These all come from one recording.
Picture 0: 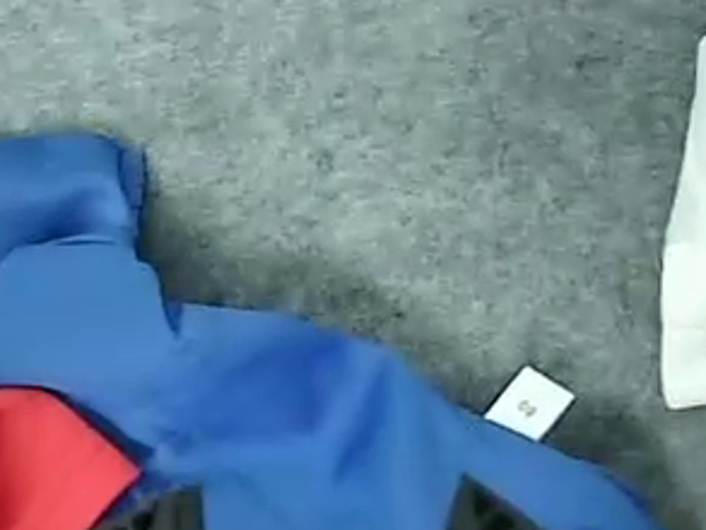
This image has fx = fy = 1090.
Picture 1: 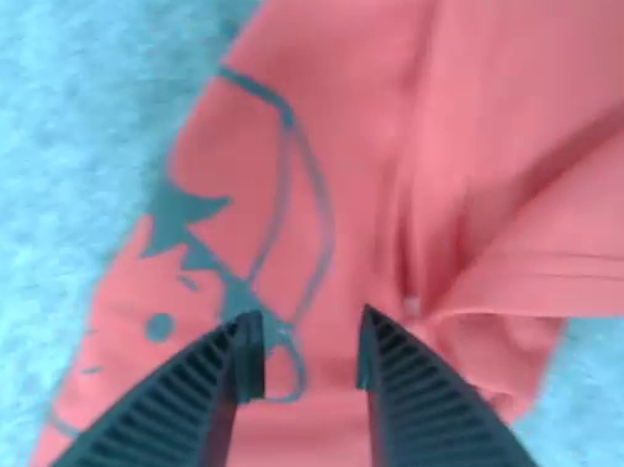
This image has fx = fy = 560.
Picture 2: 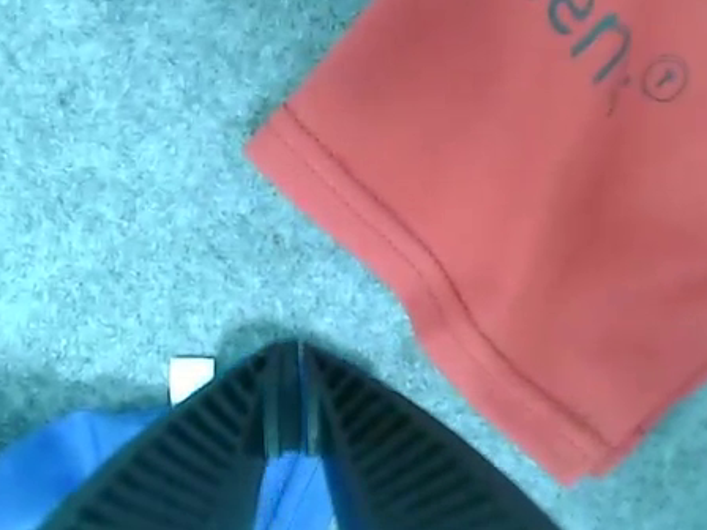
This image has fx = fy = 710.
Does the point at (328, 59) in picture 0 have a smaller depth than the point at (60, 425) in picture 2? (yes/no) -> No
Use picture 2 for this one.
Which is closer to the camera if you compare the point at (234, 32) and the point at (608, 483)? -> The point at (234, 32)
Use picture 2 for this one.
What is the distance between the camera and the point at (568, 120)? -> 181 millimetres
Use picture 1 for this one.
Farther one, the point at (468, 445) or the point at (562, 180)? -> The point at (562, 180)
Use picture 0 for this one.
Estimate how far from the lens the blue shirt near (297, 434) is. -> 269 millimetres
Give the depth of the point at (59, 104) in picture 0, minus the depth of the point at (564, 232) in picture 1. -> 163 millimetres
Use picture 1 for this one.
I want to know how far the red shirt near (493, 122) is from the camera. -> 159 millimetres
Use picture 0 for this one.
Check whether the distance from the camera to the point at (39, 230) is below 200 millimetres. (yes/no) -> No
